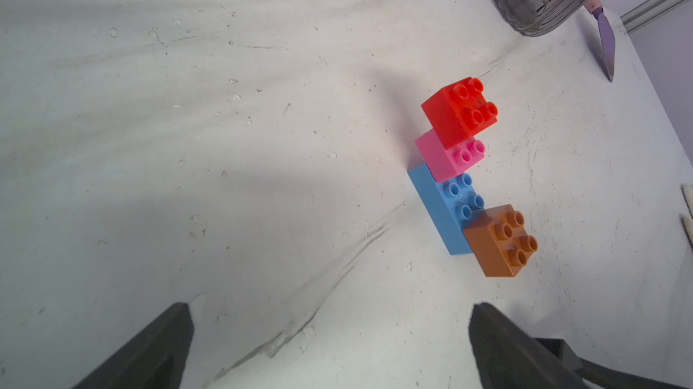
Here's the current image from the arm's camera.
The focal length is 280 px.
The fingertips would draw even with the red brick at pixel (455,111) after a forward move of 97 mm.
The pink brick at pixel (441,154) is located 120 mm from the end effector's fingertips.
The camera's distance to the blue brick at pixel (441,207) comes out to 194 mm.
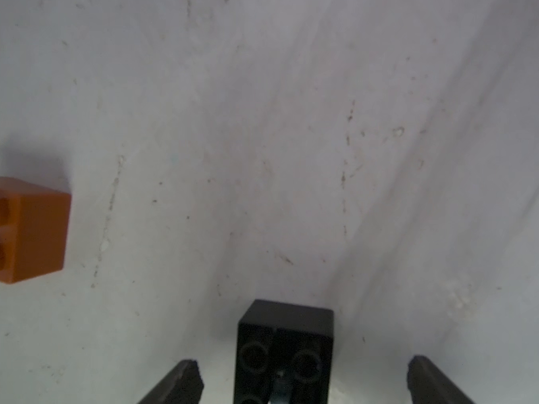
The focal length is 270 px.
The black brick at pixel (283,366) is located 13 mm from the end effector's fingertips.
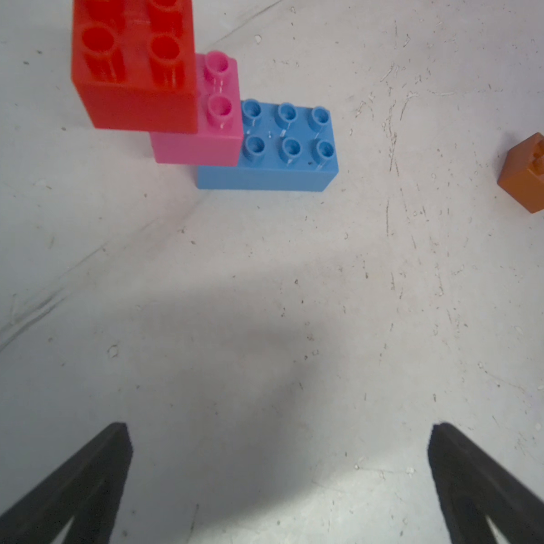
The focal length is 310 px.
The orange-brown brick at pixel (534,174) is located 202 mm from the end effector's fingertips.
